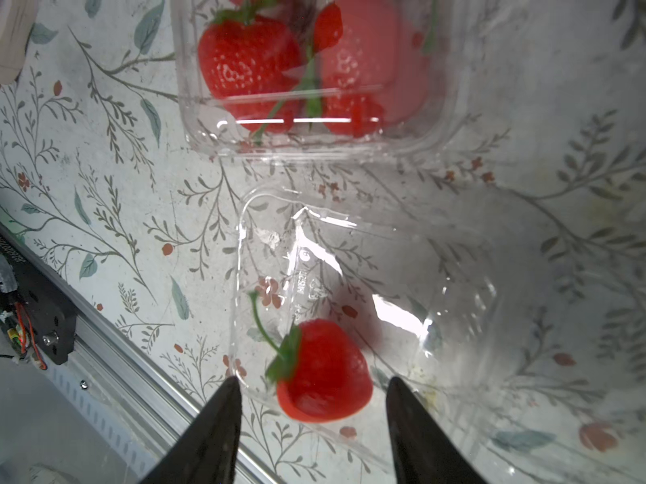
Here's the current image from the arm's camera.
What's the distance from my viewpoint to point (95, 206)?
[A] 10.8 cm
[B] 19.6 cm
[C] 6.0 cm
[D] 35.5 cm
B
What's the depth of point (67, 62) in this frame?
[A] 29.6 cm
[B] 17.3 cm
B
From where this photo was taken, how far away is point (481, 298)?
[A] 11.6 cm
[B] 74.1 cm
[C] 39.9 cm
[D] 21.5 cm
A
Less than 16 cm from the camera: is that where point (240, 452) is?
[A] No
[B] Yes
B
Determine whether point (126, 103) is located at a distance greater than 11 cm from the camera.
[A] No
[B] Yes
B
